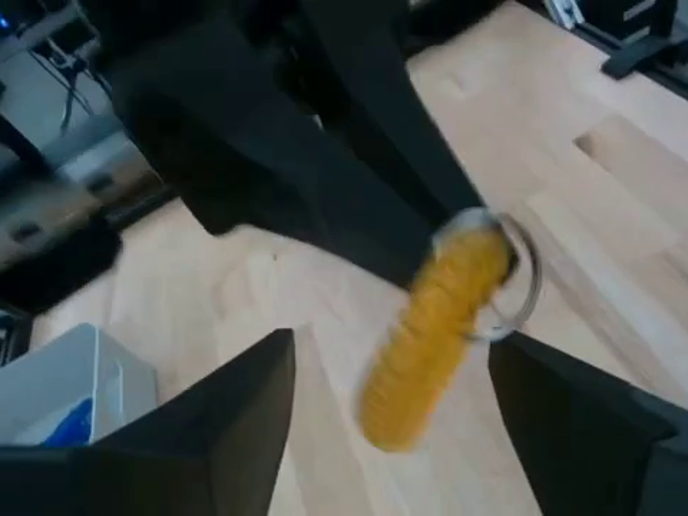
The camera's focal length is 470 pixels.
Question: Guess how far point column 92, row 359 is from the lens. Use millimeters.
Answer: ~435 mm

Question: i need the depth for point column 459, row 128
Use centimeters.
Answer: ~47.2 cm

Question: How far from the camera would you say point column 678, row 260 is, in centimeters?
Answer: ~31.5 cm

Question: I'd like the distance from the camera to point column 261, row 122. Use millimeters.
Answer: ~100 mm

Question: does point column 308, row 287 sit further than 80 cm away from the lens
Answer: Nope

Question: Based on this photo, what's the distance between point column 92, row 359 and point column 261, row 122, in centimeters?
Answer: ~42.0 cm

